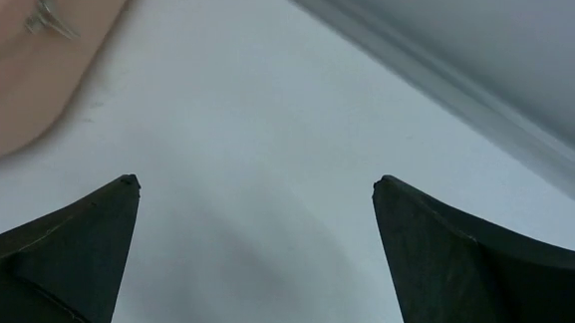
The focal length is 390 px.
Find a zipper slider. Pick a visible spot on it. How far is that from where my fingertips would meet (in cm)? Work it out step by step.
Where the fingertips would meet: at (255, 184), depth: about 14.9 cm
Zipper slider: at (47, 17), depth: about 24.5 cm
Ahead = object depth - fingertip depth = 24.5 - 14.9 = 9.6 cm
Right of the fingertips: about -13.3 cm
Down from the fingertips: about -9.1 cm
Distance = sqrt(ahead^2 + right^2 + down^2) = sqrt(9.6^2 + (-13.3)^2 + (-9.1)^2) = 18.8 cm
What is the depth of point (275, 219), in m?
0.288
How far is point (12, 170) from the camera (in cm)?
31.2
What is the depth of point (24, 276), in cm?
7.6
